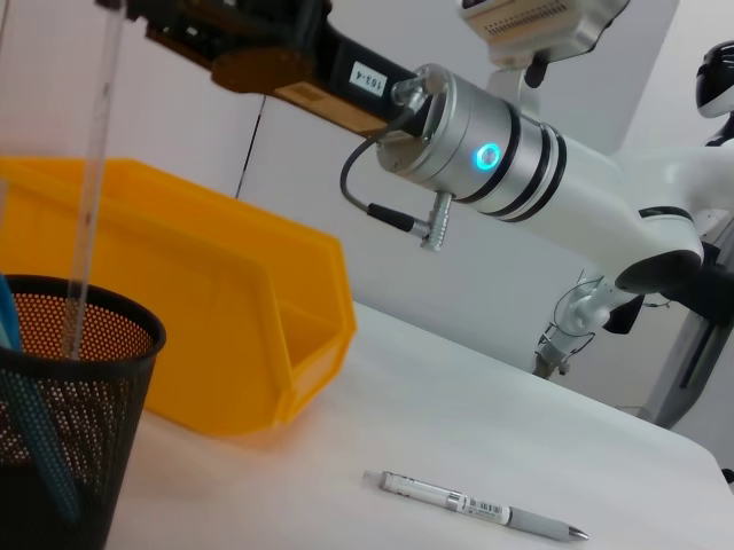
I need the actual distance from the point at 439,97 to the point at 108,487, not the on-screen one. About 0.241 metres.
I need the actual distance from the point at 117,330 to the point at 263,377, not the on-screen one. About 0.103 metres.
I need the actual distance from the point at 80,444 to the point at 73,466, not the on-screen one. About 0.010 metres.
